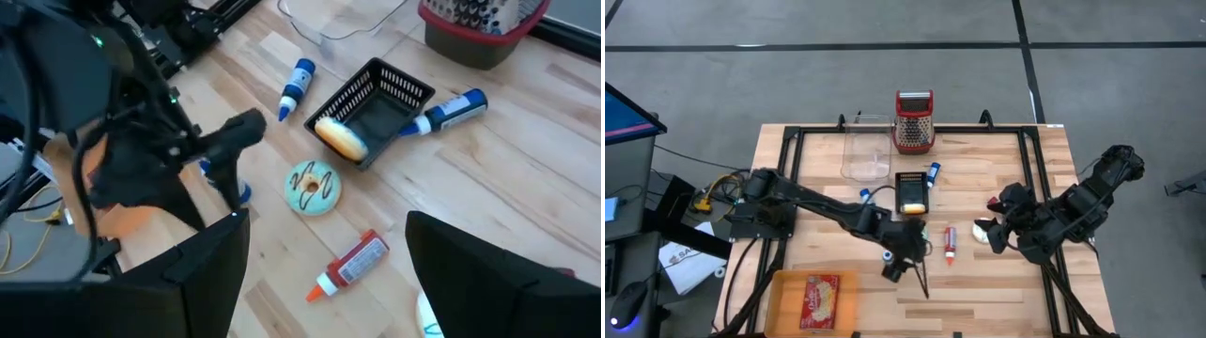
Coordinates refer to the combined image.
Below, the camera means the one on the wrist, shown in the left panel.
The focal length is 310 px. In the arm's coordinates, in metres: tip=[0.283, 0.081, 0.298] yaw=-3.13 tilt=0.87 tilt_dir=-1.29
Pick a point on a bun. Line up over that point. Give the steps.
Bun: pixel (340, 137)
Spot straight below the gripper: (386, 293)
Error right in the picture ≈ -0.031 m
Error up in the picture ≈ 0.183 m
Picture right, in the arm's axes = (cos(yaw), sin(yaw)) = (cos(-3.13), sin(-3.13)) = (-1.000, -0.012)
Picture up, in the arm's axes = (-sin(yaw), cos(yaw)) = (0.012, -1.000)
Move = error right · picture right + error up · picture up = -0.031 · (-1.000, -0.012) + 0.183 · (0.012, -1.000) = (0.033, -0.183) m
Target = tip + move = (0.283, 0.081) + (0.033, -0.183) = (0.316, -0.102) m
Length of the move = √(0.033² + (-0.183)²) = 0.186 m
Lined up before moving (within 0.02 m)? 0.186 ≥ 0.02, so no
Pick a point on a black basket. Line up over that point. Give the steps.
Black basket: pixel (381, 97)
Spot straight below the gripper: (386, 293)
Error right in the picture ≈ 0.027 m
Error up in the picture ≈ 0.293 m
Picture right, in the arm's axes = (cos(yaw), sin(yaw)) = (cos(-3.13), sin(-3.13)) = (-1.000, -0.012)
Picture up, in the arm's axes = (-sin(yaw), cos(yaw)) = (0.012, -1.000)
Move = error right · picture right + error up · picture up = 0.027 · (-1.000, -0.012) + 0.293 · (0.012, -1.000) = (-0.023, -0.293) m
Target = tip + move = (0.283, 0.081) + (-0.023, -0.293) = (0.260, -0.212) m
Length of the move = √((-0.023)² + (-0.293)²) = 0.294 m
Lined up before moving (within 0.02 m)? 0.294 ≥ 0.02, so no
